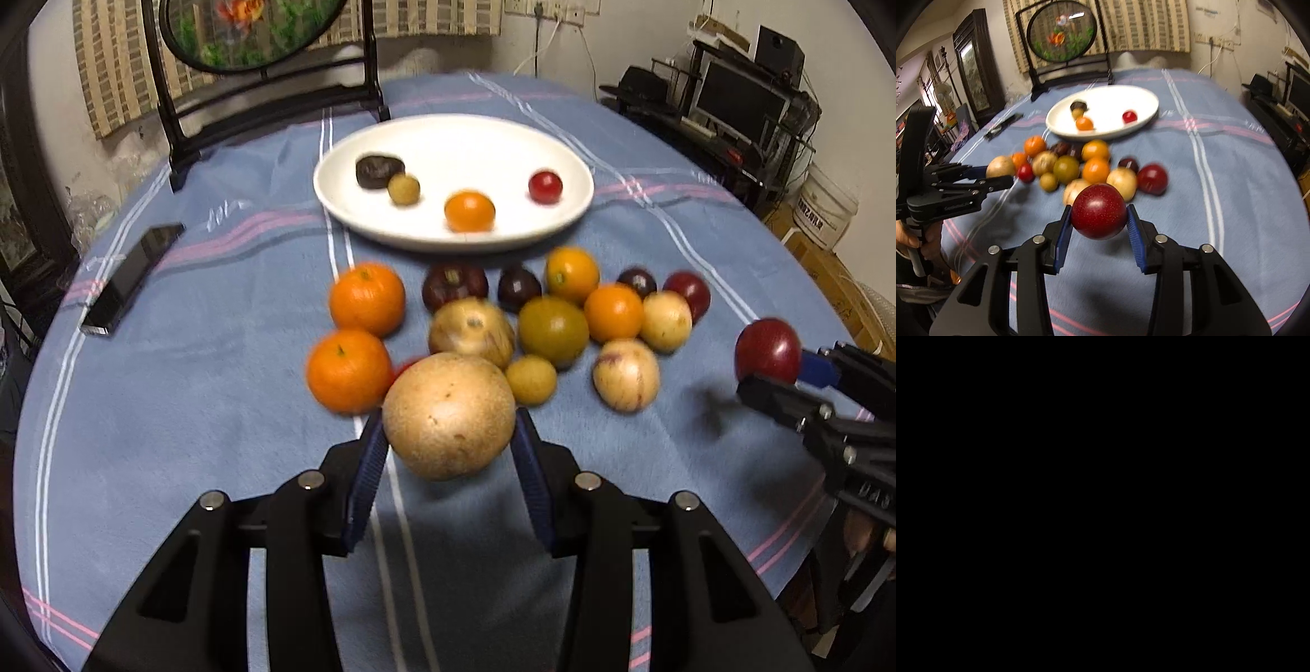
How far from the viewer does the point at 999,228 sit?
0.184m

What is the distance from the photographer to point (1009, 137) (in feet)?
1.266

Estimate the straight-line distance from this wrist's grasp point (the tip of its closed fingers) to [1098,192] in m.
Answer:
0.035

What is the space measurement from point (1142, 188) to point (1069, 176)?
0.313 feet

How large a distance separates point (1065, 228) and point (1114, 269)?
0.273 ft

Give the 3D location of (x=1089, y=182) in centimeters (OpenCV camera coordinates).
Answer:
(-1.5, 1.7, 19.9)

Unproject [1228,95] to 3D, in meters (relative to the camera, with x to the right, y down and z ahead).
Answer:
(0.427, -0.246, 0.360)

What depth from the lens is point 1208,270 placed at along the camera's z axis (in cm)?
4.6

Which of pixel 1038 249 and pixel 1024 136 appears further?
pixel 1024 136

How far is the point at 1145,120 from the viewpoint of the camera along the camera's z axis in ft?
0.847

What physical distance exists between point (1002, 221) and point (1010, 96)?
1.727m

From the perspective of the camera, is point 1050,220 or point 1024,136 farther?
point 1024,136

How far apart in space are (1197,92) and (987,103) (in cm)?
186.7

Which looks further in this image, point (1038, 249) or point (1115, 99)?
point (1115, 99)

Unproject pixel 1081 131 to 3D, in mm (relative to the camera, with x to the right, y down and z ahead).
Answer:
(-37, -70, 289)

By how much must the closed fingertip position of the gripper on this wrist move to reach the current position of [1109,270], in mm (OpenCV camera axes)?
(7, 62, 1)

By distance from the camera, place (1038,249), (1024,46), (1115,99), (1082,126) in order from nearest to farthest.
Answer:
(1038,249), (1082,126), (1115,99), (1024,46)

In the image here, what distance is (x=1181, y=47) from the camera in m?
0.710

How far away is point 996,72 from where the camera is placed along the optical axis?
1.216m

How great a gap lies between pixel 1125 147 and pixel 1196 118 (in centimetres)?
17.7

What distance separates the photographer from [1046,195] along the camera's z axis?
0.218 m

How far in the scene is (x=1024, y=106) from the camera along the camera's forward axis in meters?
0.567

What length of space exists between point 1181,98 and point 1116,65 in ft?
3.029

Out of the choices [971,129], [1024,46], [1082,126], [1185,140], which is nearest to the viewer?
[1185,140]

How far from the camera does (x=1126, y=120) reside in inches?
11.31

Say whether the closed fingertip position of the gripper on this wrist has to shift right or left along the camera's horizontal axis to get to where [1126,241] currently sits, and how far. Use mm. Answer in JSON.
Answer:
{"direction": "right", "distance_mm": 25}

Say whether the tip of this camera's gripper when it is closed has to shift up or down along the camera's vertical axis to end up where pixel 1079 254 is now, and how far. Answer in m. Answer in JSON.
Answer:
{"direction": "down", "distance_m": 0.053}
